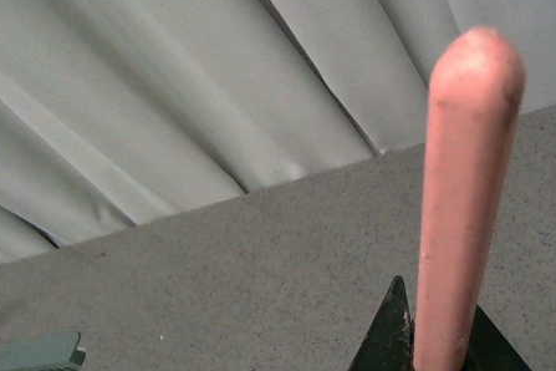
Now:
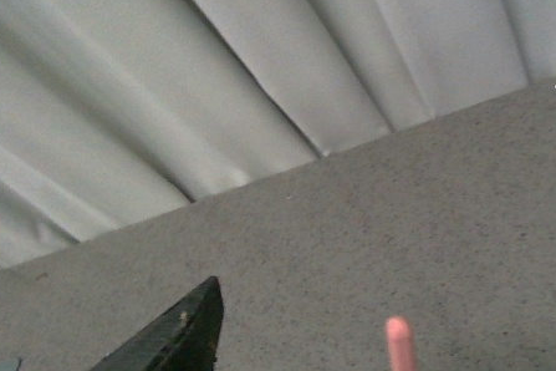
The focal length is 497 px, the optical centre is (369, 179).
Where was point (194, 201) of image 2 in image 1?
[248, 191]
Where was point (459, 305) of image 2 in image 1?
[519, 315]
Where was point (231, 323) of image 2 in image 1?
[284, 315]
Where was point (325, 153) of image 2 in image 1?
[381, 151]
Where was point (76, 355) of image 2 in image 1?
[131, 335]
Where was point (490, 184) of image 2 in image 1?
[555, 192]
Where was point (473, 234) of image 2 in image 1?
[535, 243]
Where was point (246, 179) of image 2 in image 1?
[301, 173]
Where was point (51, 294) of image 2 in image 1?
[108, 274]
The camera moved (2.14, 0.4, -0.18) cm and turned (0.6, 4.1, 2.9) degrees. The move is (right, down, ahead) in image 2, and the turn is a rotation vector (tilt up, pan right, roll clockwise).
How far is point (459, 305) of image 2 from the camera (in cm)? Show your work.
Match in image 1: (519, 315)
Lens distortion: small
Without the rotation = (519, 315) rotated by (-0.6, -4.1, -2.9) degrees = (488, 311)
Disparity in x = 488 − 459 = 29 px
Pixels from centre = 488 − 369 = 119 px
Depth = (focal length × move right − pixels from centre × move ahead) ÷ disparity = (497 × 2.14 − 119 × (-0.18)) ÷ 29 = (1063.58 − (-21.42)) ÷ 29 = 1085 ÷ 29 = 37.4 cm
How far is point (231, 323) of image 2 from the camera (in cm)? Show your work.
Match in image 1: (284, 315)
Lens distortion: small
Without the rotation = (284, 315) rotated by (-0.6, -4.1, -2.9) degrees = (254, 328)
Disparity in x = 254 − 231 = 23 px
Pixels from centre = 254 − 369 = -115 px
Depth = (focal length × move right − pixels from centre × move ahead) ÷ disparity = (497 × 2.14 − (-115) × (-0.18)) ÷ 23 = (1063.58 − 20.7) ÷ 23 = 1042.88 ÷ 23 = 45.3 cm
